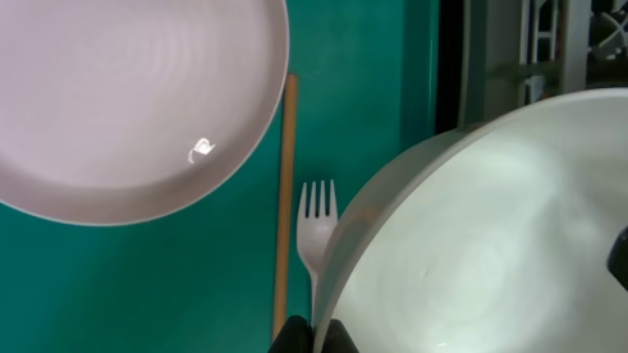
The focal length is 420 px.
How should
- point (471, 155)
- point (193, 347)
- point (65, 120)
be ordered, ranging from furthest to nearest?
point (193, 347), point (65, 120), point (471, 155)

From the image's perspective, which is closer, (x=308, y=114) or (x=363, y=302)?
(x=363, y=302)

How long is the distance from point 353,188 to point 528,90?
0.11 meters

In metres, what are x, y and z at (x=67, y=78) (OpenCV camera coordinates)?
(-0.128, -0.051, 0.216)

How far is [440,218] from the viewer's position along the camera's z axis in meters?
0.12

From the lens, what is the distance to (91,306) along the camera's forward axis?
0.767 feet

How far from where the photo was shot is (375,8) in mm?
237

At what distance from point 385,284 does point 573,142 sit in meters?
0.06

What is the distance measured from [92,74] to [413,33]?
17.5 centimetres

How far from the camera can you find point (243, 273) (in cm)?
24.4

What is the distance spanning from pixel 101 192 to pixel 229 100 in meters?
0.08

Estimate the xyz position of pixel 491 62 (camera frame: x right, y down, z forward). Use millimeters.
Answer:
(84, -54, 196)

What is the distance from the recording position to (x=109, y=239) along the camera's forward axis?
231 millimetres

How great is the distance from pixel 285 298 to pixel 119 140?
0.13 meters

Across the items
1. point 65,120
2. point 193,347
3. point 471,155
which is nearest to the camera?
point 471,155

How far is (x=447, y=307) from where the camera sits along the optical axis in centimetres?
12.9

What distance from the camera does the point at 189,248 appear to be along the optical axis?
0.779 feet

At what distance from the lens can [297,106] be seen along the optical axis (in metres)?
0.24

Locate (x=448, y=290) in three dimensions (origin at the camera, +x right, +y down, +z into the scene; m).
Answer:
(0.042, 0.036, 0.128)

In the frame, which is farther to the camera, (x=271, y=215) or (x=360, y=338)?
(x=271, y=215)

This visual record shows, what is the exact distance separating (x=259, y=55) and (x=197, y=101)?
1.63 inches

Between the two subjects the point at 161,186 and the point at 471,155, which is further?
the point at 161,186

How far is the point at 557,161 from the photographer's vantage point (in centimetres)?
11.6
